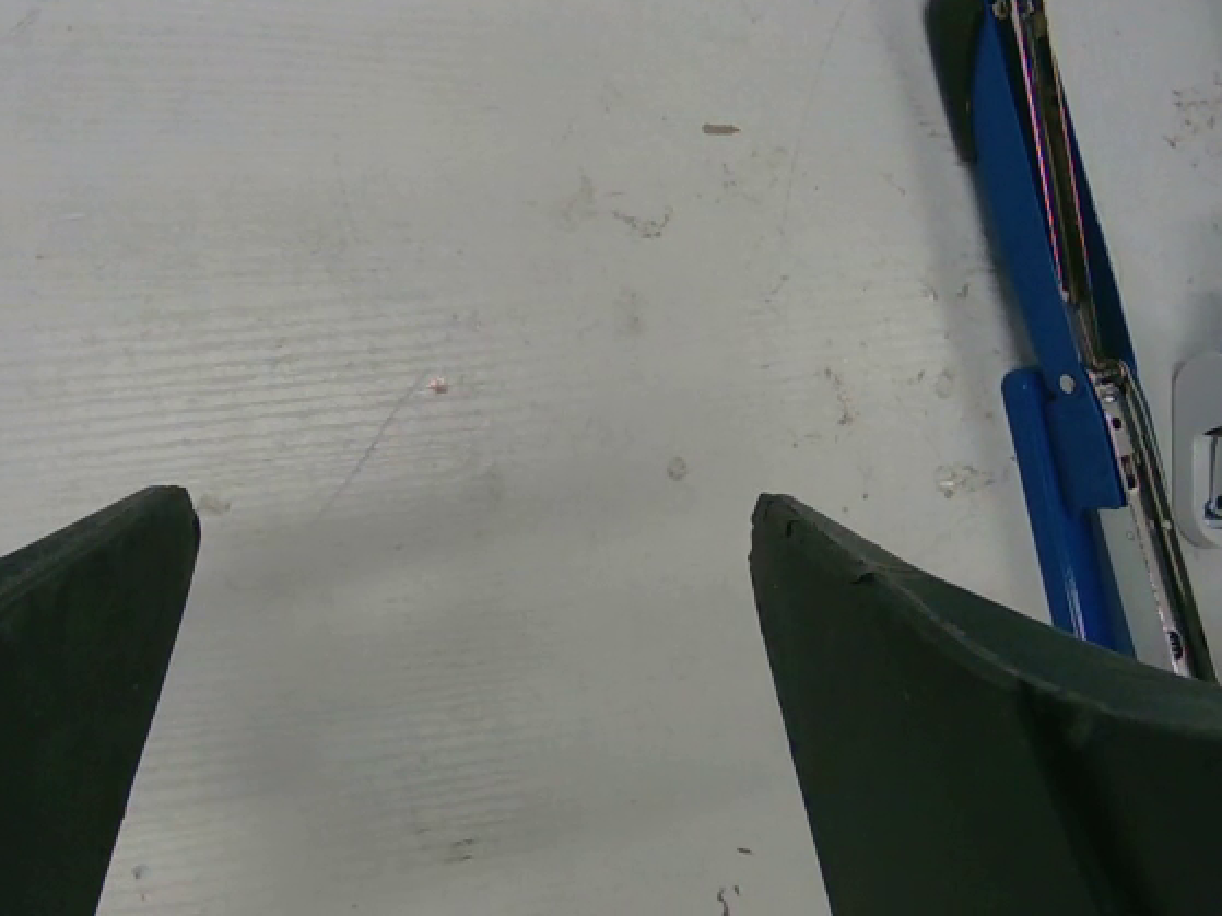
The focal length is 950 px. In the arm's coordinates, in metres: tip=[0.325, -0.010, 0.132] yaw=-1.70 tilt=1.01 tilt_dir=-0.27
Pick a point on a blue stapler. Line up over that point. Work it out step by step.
Blue stapler: at (1109, 549)
Spot straight below the gripper: (386, 508)
Gap right in the picture ≈ 0.228 m
Gap up in the picture ≈ -0.011 m
Picture right, in the arm's axes = (cos(yaw), sin(yaw)) = (cos(-1.70), sin(-1.70)) = (-0.129, -0.992)
Picture up, in the arm's axes = (-sin(yaw), cos(yaw)) = (0.992, -0.129)
Move = gap right × picture right + gap up × picture up = 0.228 × (-0.129, -0.992) + (-0.011) × (0.992, -0.129) = (-0.040, -0.225) m
Target = tip + move = (0.325, -0.010) + (-0.040, -0.225) = (0.285, -0.235) m
Length of the move = √((-0.040)² + (-0.225)²) = 0.229 m
Lined up before the move (within 0.02 m)? 0.229 ≥ 0.02, so no
